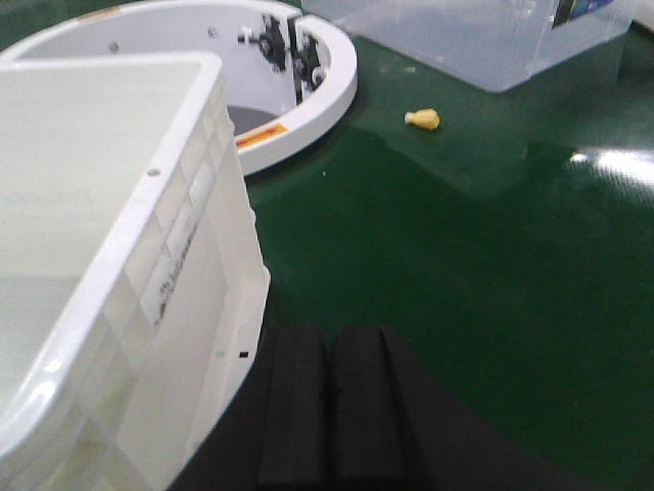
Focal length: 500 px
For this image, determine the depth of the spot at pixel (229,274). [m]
0.432 m

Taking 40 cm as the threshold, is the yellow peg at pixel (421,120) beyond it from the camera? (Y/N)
Y

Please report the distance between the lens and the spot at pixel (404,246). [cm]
50.4 cm

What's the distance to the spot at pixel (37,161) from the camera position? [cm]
40.2 cm

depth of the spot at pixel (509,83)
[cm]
72.6 cm

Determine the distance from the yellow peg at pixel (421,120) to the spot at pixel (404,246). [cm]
23.3 cm

